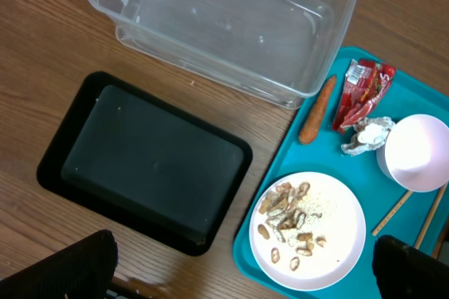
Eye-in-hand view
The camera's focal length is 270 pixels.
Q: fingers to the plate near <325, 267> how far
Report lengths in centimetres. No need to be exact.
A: 40
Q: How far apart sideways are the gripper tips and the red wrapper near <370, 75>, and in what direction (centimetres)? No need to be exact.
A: 20 right
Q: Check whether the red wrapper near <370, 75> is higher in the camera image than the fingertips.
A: yes
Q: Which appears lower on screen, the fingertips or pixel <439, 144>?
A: the fingertips
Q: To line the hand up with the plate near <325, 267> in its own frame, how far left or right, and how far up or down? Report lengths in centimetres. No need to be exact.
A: 13 right / 29 down
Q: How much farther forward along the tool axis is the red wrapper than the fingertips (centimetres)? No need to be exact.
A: 38
